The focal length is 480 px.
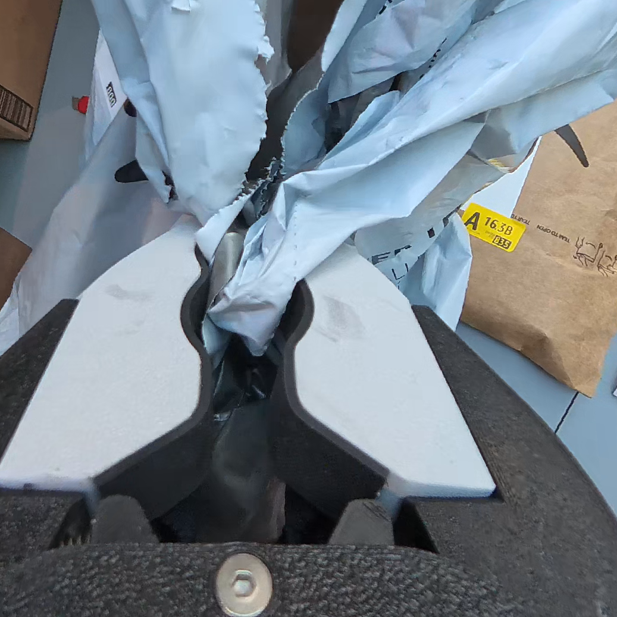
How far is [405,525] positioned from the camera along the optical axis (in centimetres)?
6.9

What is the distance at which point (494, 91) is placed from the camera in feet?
0.33

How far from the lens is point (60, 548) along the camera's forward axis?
0.05 metres

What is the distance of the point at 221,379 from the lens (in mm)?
120

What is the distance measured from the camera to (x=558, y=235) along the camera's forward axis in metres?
0.42

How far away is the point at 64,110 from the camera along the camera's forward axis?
608 millimetres

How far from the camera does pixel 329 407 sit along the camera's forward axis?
0.08 meters

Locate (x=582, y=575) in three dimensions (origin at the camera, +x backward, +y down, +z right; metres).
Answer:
(-0.064, 0.029, 0.030)

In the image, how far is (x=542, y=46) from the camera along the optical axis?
100 mm

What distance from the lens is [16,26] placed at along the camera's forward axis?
1.809 ft
